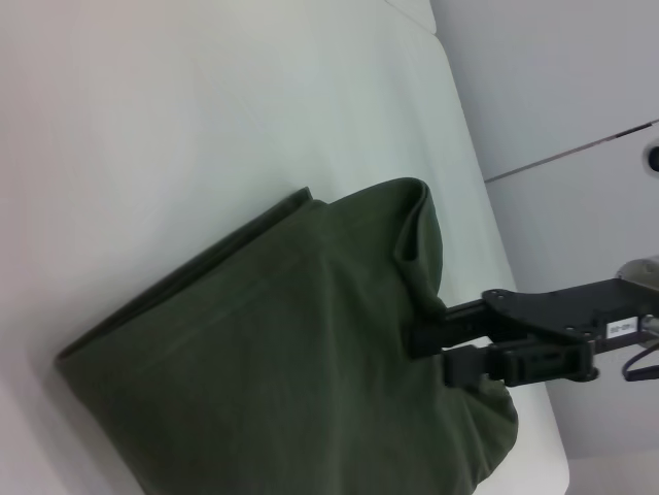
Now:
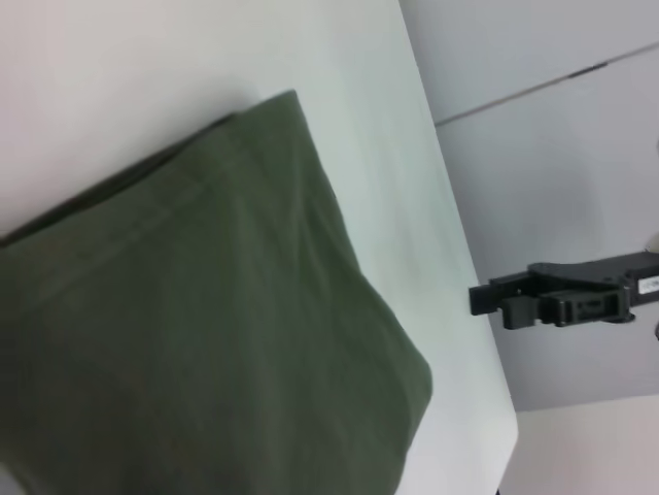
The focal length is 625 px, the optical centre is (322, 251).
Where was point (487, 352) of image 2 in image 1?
[538, 400]
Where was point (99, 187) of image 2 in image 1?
[200, 257]
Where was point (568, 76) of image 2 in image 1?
[615, 136]
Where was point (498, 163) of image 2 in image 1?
[548, 217]
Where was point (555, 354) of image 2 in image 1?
[607, 403]
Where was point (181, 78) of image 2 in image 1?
[262, 163]
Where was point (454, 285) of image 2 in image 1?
hidden
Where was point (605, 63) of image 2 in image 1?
[649, 124]
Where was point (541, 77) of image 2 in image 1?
[588, 138]
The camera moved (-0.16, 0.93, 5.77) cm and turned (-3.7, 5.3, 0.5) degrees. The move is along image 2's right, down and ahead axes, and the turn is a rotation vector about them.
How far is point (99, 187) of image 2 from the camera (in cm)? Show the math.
Match in image 1: (200, 257)
Lens distortion: small
Without the rotation = (200, 257) rotated by (3.7, -5.3, -0.5) degrees = (138, 218)
Shift in x = 138 − 99 = 39 px
Pixels from centre = 138 − 322 = -184 px
Depth = (focal length × move right − pixels from centre × move ahead) ÷ shift = (625 × (-0.16) − (-184) × 5.77) ÷ 39 = (-100 − (-1061.68)) ÷ 39 = 961.68 ÷ 39 = 24.7 cm
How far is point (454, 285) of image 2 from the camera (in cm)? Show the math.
Match in image 1: hidden, so can't triangulate
Depth by eye ≈ 67.4 cm
